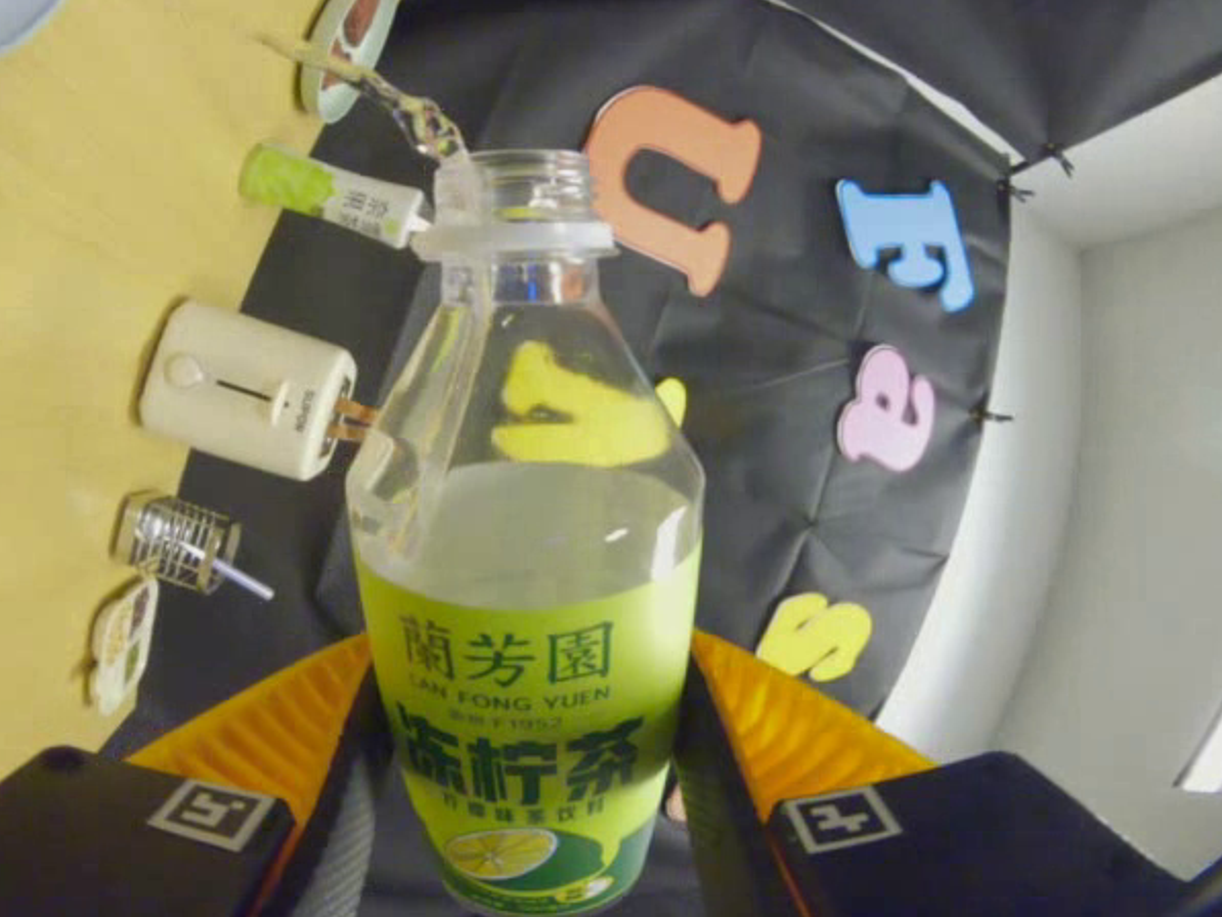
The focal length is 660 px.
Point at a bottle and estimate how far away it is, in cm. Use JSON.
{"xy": [529, 482], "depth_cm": 9.6}
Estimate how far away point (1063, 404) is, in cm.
145.1
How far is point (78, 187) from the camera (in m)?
0.28
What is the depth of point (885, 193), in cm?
110.7
